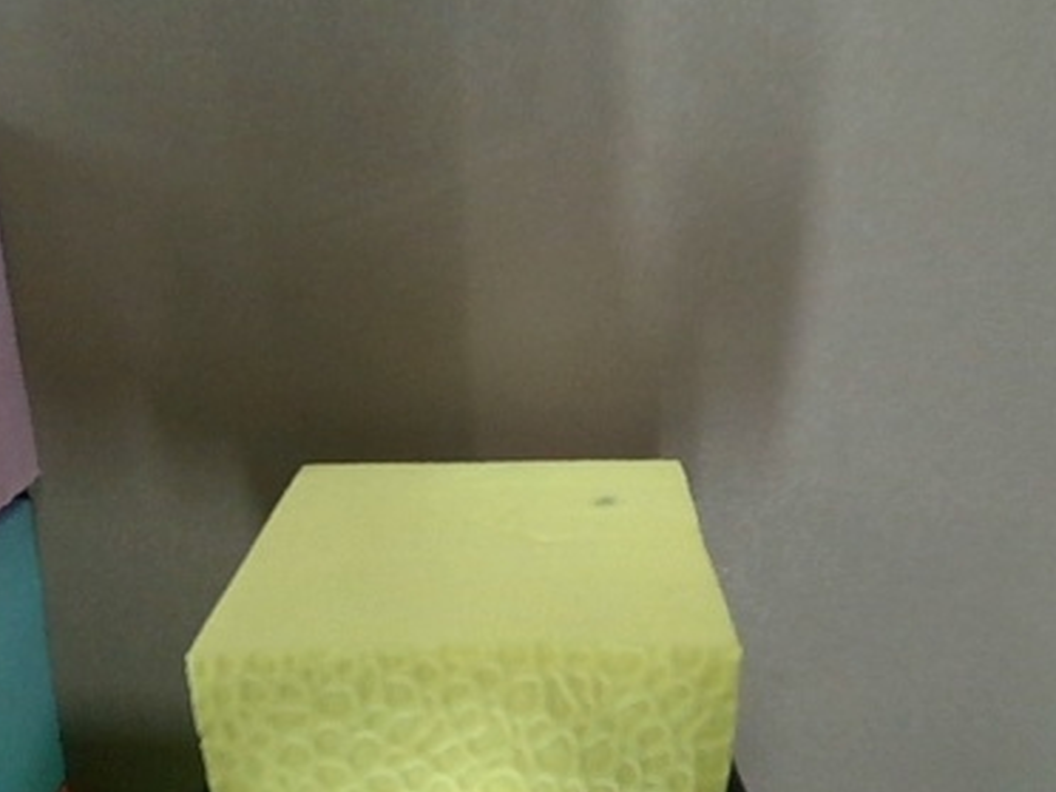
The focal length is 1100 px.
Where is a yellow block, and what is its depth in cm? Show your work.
Location: (466, 671)
Edges: (205, 765), (728, 765)
Size in the image = 728 − 205 = 523 px
True size ≈ 5.9 cm
Depth = focal length × true size ÷ size in the image = 1100 × 5.9 ÷ 523 = 12.4 cm
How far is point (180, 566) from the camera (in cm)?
19.7
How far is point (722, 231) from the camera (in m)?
0.179
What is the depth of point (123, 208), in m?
0.178
